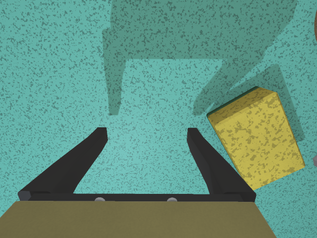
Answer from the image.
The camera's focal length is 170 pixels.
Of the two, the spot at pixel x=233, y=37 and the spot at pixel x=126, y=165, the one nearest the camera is the spot at pixel x=233, y=37.
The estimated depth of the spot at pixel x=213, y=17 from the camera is 15.7 centimetres.
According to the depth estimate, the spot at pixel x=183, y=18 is 15.7 centimetres from the camera.
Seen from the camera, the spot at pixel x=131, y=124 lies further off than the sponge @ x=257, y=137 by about 3.1 centimetres.
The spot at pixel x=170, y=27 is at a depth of 16.0 centimetres.
